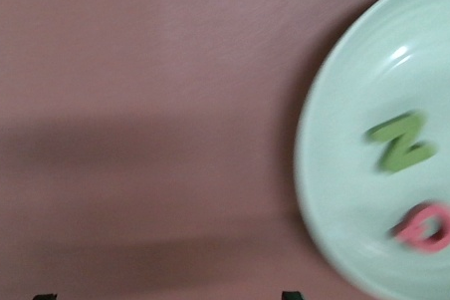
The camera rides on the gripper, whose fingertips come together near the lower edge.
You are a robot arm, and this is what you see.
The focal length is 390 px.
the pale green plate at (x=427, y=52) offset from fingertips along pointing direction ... 2.8 inches
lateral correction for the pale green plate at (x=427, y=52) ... right
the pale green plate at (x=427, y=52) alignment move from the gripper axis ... right: 5.8 inches, up: 4.5 inches
